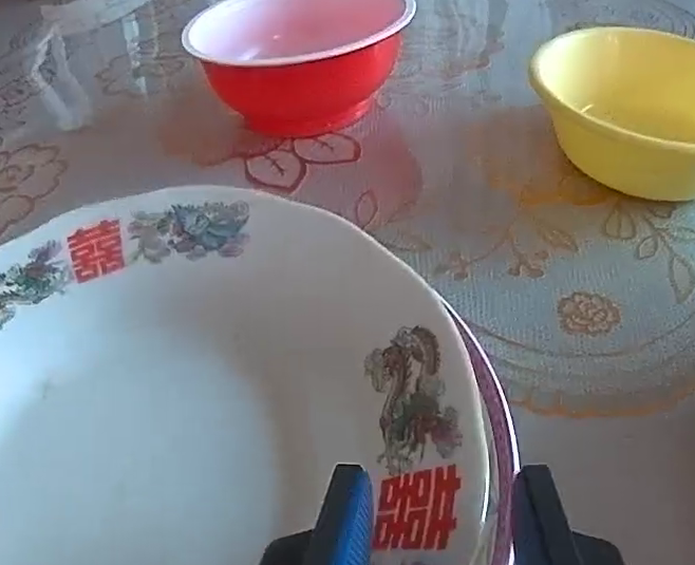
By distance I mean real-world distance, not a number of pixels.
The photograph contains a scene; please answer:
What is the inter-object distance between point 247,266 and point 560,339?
0.105 m

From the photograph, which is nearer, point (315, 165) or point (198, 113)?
point (315, 165)

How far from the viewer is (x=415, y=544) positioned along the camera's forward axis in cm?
12.7

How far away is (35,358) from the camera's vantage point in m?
0.202

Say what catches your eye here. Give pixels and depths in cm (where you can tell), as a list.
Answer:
- round table (614, 314): 21.2 cm
- yellow bowl (656, 113): 28.7 cm
- red bowl (302, 55)

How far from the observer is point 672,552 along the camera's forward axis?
0.149 m

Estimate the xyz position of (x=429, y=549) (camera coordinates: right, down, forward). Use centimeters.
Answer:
(1.6, 5.5, 12.4)

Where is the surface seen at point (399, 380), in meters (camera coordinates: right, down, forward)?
(0.013, 0.024, 0.158)

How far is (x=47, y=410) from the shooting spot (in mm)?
195

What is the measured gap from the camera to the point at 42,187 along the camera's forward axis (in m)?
0.316

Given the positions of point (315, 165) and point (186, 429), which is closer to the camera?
point (186, 429)

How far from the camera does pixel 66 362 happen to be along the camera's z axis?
8.00 inches

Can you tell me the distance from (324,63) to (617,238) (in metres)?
0.140

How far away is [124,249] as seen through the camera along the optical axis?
21.0 centimetres

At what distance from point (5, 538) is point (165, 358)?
78mm

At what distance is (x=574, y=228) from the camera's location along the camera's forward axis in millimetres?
246

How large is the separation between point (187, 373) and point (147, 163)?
15.6 cm

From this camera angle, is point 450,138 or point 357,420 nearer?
point 357,420
